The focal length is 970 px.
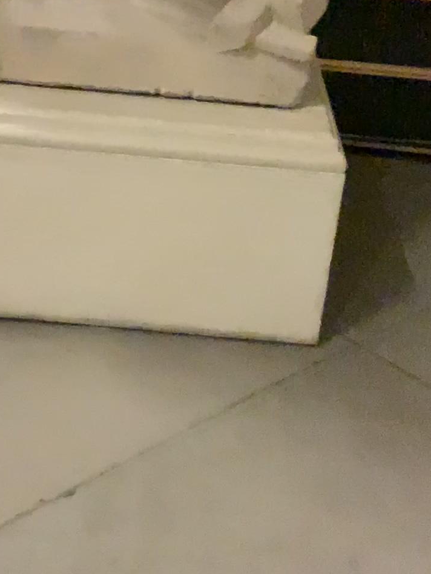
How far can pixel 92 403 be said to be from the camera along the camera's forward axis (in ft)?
6.34

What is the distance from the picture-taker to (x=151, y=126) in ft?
6.41

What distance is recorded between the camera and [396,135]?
10.9 ft

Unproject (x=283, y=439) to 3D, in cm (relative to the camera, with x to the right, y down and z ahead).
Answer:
(13, 29, 189)

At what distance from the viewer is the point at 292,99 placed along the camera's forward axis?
2.03 m

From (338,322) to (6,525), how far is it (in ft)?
3.17

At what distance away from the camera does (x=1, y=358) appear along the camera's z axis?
2.03m

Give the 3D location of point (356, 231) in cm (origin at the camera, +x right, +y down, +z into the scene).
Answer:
(39, -16, 271)

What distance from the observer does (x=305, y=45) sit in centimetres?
204

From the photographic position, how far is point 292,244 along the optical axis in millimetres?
2062

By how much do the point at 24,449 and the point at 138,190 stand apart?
57cm

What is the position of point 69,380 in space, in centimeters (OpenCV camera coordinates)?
(-30, 19, 199)

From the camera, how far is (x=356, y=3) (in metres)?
3.16

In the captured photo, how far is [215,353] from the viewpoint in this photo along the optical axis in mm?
2110
